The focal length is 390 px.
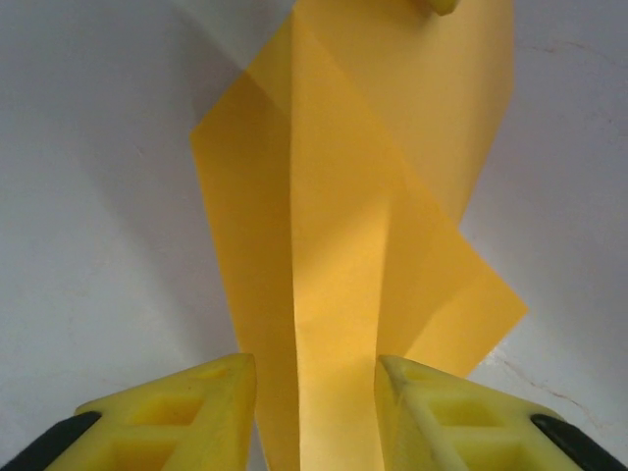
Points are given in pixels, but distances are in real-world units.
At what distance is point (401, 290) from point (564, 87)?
13.5 cm

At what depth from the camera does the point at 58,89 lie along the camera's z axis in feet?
0.395

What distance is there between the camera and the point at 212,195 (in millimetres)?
124

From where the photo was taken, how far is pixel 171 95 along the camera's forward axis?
129mm

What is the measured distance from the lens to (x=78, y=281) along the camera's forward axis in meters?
0.108

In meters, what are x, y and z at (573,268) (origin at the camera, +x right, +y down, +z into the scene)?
(0.104, 0.013, 0.153)

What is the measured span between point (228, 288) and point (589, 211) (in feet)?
0.503

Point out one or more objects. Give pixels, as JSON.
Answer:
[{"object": "paper", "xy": [343, 226]}]

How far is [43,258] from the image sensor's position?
0.351ft

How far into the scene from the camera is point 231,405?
2.69 inches

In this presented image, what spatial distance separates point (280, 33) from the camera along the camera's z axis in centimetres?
14.7

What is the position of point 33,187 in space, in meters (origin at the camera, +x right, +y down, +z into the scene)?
(-0.081, -0.014, 0.111)

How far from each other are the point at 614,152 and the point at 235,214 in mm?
176

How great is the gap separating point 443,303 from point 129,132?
11.9 centimetres

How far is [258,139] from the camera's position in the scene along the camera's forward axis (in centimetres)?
12.9

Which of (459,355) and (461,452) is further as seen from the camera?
(459,355)

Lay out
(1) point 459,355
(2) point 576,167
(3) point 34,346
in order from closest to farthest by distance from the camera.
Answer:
1. (3) point 34,346
2. (1) point 459,355
3. (2) point 576,167

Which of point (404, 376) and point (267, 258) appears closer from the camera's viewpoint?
point (404, 376)
